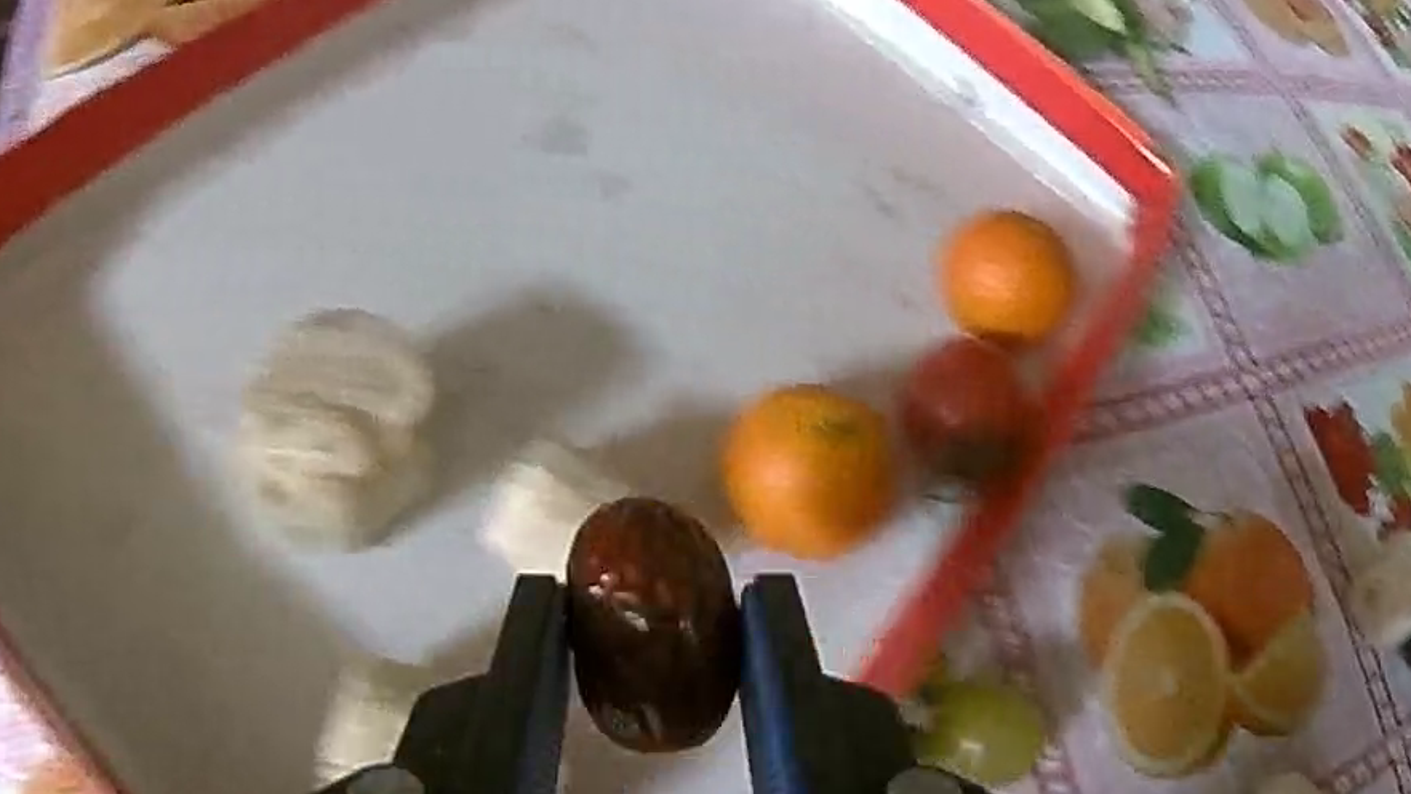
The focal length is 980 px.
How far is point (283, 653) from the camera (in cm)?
16.8
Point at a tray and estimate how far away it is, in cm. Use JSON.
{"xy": [642, 132], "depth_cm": 25.5}
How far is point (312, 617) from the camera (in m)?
0.173
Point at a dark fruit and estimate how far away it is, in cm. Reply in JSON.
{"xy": [650, 594], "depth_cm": 11.2}
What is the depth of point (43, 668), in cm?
14.7
